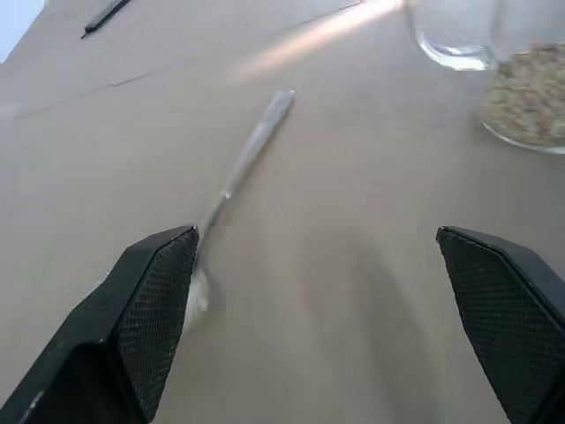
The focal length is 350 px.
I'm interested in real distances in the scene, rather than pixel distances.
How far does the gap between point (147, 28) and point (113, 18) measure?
7.1 cm

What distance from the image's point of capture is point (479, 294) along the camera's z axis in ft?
0.266

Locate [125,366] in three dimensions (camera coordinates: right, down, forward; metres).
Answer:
(-0.027, 0.026, 0.058)

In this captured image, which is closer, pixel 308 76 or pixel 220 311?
pixel 220 311

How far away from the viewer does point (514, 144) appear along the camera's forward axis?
0.141 metres

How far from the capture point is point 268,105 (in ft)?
0.612

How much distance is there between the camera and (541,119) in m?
0.137

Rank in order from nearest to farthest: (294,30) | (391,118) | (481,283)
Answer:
(481,283) < (391,118) < (294,30)

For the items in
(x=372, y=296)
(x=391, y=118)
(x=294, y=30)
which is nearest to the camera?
(x=372, y=296)

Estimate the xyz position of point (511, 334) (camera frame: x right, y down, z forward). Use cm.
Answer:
(4.5, 2.5, 6.9)

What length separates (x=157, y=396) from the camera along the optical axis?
70 millimetres

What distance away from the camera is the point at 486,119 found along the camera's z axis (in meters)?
0.150

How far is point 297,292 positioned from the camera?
124 mm

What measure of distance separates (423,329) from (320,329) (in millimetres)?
32

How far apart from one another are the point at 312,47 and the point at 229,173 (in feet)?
0.354

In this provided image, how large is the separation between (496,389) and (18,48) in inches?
18.52

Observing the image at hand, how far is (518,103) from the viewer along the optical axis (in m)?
0.142

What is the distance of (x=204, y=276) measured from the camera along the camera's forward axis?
135 mm

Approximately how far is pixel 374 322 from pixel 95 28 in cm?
36.8

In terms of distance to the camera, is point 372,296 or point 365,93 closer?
point 372,296

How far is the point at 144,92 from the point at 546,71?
220 millimetres

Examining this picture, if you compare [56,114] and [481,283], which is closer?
[481,283]

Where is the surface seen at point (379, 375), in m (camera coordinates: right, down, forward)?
(0.027, 0.048, 0.102)
